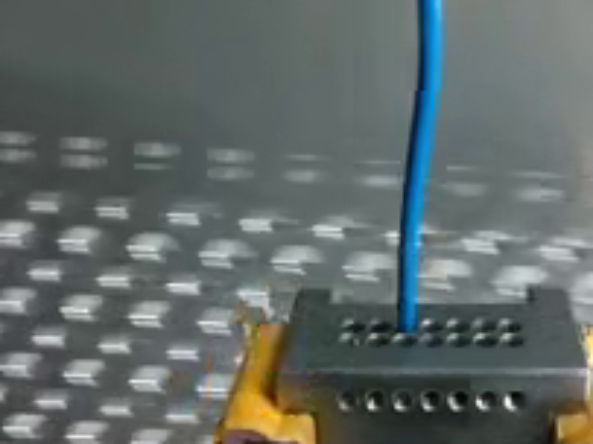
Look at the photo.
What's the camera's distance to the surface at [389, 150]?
8.7 inches
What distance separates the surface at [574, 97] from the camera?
8.0 inches
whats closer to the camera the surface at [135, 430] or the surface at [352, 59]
the surface at [352, 59]
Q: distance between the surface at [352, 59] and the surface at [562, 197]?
2.5 inches
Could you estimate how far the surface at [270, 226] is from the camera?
9.3 inches
